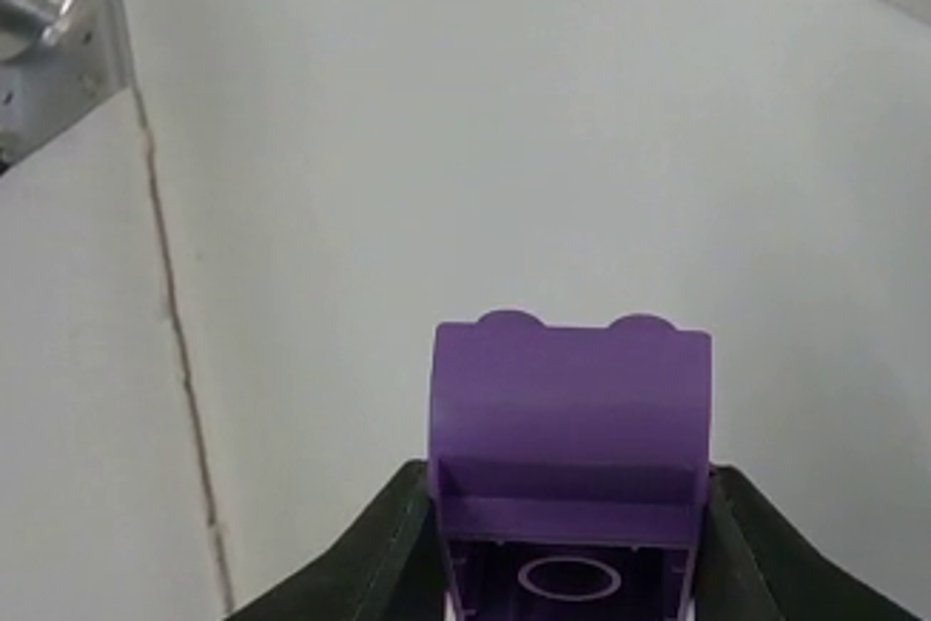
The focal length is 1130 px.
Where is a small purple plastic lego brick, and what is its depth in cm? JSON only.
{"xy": [565, 428], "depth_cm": 12.6}
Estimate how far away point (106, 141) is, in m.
0.537
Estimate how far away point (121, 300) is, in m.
0.507
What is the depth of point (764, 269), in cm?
37.3
